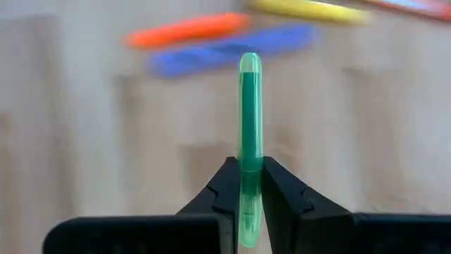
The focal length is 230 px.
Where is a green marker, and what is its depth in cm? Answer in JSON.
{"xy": [249, 116], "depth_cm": 9.6}
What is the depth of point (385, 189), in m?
0.181
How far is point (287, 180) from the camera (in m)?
0.079
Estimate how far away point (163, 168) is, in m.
0.175
